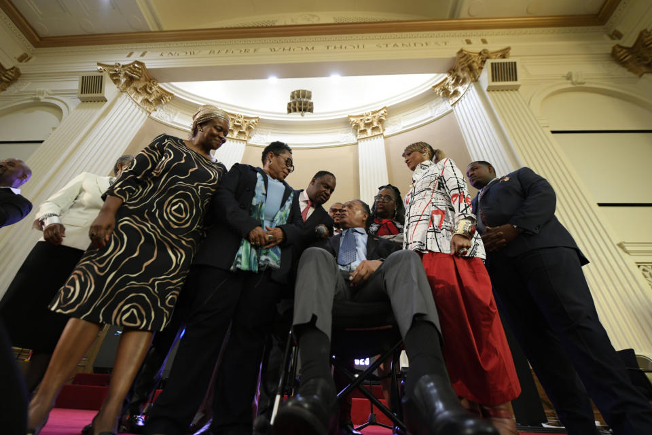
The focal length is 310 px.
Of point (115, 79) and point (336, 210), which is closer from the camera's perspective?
point (336, 210)

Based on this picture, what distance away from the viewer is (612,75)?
14.8 ft

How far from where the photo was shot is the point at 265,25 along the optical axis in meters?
5.90

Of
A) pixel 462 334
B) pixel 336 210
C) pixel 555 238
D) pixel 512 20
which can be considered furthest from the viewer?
pixel 512 20

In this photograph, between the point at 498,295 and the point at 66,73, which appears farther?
the point at 66,73

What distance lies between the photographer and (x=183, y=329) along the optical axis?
1.70 metres

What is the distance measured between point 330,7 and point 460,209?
6.58 m

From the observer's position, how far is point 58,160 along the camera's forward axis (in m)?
4.14

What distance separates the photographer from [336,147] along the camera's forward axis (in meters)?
6.69

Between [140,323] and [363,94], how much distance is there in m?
7.47

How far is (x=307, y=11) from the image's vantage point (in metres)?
6.57

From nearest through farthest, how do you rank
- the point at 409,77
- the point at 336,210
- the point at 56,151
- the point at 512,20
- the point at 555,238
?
the point at 555,238 → the point at 336,210 → the point at 56,151 → the point at 512,20 → the point at 409,77

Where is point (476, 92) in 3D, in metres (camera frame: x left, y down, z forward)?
(-2.23, -1.84, 4.54)

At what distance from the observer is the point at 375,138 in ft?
21.0

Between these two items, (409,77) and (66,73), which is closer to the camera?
(66,73)

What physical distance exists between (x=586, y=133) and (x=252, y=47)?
5248mm

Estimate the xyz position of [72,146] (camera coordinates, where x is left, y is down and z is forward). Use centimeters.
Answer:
(354, -99, 428)

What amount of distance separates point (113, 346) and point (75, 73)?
4619 mm

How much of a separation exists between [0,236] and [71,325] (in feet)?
12.5

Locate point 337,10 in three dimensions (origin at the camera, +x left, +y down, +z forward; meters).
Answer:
(-0.25, -4.39, 6.50)

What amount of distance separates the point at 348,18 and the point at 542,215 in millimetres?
6295

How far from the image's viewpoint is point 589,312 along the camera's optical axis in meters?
1.54

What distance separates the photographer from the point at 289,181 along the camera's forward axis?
6.32 meters
